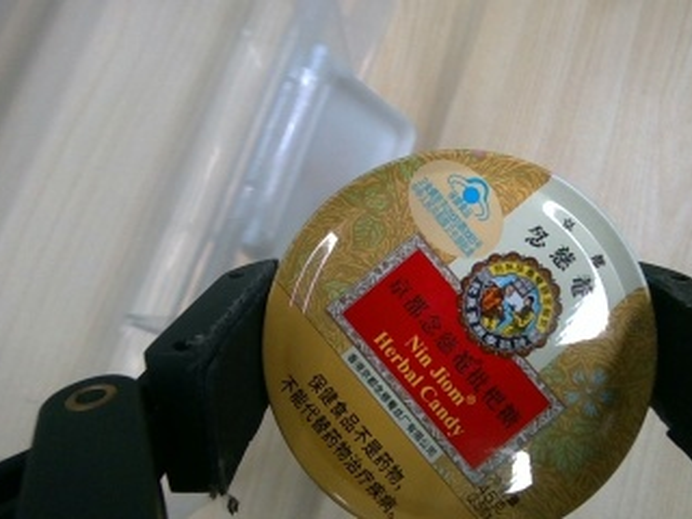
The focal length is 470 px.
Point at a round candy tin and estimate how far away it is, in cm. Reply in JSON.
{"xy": [461, 347], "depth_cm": 7.5}
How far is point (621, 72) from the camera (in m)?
0.242
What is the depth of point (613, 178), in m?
0.233
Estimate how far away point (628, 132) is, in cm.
23.7
